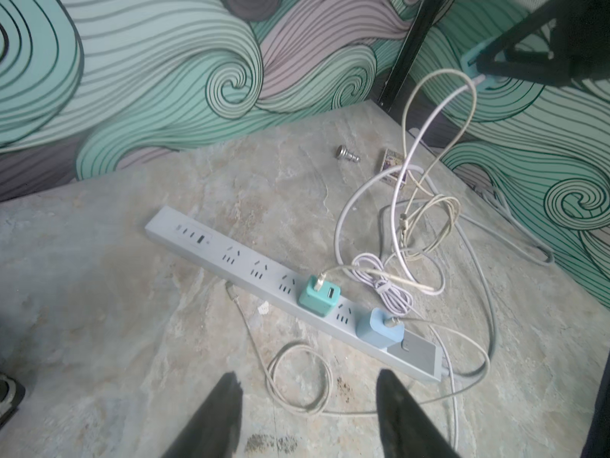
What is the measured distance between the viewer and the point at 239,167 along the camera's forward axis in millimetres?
480

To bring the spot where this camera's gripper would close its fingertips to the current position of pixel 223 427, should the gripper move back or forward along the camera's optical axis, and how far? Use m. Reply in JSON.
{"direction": "back", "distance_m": 0.021}

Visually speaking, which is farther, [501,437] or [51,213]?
[51,213]

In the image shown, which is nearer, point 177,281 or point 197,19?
point 177,281

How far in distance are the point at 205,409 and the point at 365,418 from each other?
304 millimetres

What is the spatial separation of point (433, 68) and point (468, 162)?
241 millimetres

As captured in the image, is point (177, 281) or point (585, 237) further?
point (585, 237)

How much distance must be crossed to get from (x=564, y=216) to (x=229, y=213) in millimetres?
696

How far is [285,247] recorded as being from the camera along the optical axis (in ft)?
1.35

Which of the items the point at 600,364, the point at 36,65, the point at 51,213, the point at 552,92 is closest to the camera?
the point at 36,65

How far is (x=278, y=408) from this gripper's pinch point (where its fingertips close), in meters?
0.25

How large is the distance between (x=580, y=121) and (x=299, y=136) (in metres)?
0.55

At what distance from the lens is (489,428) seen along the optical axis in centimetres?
33.1

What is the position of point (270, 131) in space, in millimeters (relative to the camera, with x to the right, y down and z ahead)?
(-75, -197, 557)

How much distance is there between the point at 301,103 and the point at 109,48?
0.36 m

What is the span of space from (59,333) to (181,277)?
133 millimetres

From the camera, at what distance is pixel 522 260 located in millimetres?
516

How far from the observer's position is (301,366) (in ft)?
1.06

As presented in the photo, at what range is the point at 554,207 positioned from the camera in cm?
55.6

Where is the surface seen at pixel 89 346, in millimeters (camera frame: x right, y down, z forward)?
(-242, 123, 287)

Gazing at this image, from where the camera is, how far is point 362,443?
29.3 centimetres

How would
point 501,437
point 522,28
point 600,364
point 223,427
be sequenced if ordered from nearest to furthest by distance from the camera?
point 223,427 < point 522,28 < point 501,437 < point 600,364

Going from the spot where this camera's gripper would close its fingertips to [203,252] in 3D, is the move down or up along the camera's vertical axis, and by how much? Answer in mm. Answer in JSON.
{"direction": "up", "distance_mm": 22}

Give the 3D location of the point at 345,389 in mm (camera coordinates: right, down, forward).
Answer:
(50, 189, 319)

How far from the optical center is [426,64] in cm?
66.8

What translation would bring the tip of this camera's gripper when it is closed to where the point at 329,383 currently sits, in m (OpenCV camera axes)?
(0.030, 0.126, 0.219)

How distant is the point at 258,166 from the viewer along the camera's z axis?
0.49 meters
